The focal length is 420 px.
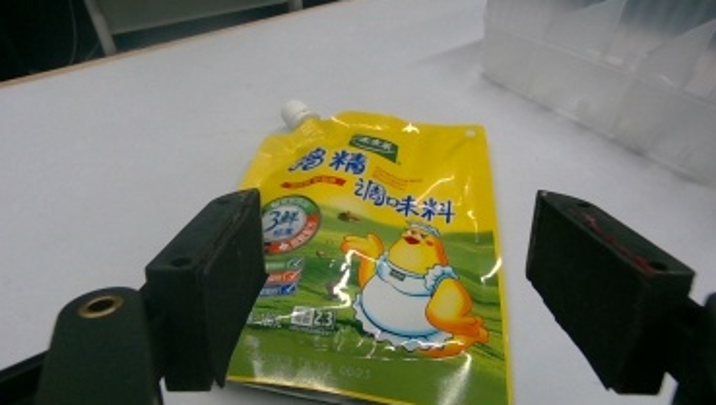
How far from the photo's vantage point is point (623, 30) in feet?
0.986

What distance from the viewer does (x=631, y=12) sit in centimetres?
29.2

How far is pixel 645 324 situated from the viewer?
0.225ft

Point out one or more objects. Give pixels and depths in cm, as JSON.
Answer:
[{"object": "pouch", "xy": [383, 252], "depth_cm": 20.9}]

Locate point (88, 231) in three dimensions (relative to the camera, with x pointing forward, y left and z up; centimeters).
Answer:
(24.1, 15.5, -1.7)

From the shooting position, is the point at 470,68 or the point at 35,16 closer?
the point at 470,68

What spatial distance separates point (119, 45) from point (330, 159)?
1611 millimetres

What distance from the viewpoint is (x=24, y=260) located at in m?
0.224

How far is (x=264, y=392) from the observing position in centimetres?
18.0

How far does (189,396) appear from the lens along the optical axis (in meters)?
0.177

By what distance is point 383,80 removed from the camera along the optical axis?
0.379m

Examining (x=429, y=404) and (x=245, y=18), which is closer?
(x=429, y=404)

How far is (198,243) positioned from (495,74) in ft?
1.170

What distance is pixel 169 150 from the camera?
299 millimetres

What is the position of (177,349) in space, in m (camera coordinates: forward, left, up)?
(0.068, 0.029, -0.024)

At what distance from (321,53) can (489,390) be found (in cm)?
34.4

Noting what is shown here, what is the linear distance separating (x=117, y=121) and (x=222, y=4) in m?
1.469

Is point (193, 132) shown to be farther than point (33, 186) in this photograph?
Yes
